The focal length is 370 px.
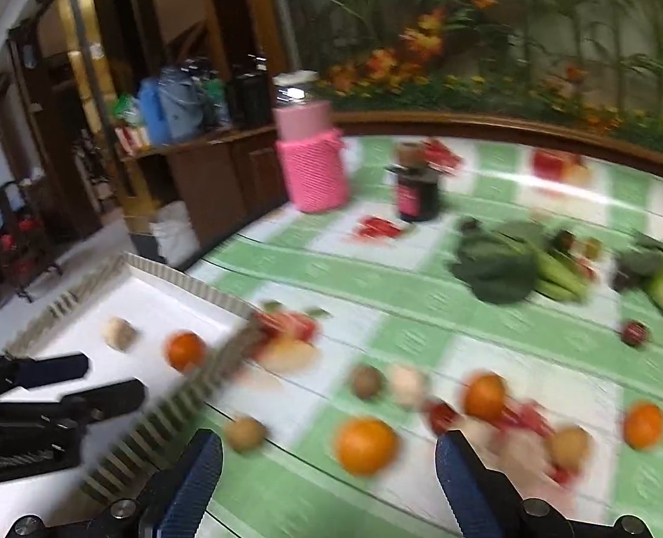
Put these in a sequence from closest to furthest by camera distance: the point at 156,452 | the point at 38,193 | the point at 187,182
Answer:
the point at 156,452
the point at 187,182
the point at 38,193

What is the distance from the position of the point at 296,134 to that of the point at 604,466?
1.452ft

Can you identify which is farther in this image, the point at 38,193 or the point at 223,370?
the point at 38,193

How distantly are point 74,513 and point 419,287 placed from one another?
0.317m

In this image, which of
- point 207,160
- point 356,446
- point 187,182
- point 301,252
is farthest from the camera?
point 187,182

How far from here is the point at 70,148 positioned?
289.5cm

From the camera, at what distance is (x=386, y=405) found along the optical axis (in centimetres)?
21.7

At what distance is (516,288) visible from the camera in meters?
0.283

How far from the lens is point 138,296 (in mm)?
353

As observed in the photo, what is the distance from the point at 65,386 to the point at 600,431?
1.371 ft

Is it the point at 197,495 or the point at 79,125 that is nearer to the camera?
the point at 197,495

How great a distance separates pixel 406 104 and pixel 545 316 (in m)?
1.099

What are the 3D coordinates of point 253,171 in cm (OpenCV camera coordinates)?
(-31.6, -41.0, 145.2)

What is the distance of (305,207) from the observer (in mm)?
479

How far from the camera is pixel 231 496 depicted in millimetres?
175

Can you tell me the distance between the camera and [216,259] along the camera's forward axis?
41.5cm

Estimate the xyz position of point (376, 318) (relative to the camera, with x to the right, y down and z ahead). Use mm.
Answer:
(36, 39, 288)

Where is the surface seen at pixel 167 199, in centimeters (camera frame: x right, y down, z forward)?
(-96.8, -45.0, 202.0)

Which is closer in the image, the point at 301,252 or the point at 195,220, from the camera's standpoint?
the point at 301,252

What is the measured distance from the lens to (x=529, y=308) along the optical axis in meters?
0.270

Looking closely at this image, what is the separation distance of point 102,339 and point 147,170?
188.2 cm

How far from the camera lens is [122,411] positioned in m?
0.154

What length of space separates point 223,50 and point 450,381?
62.02 inches
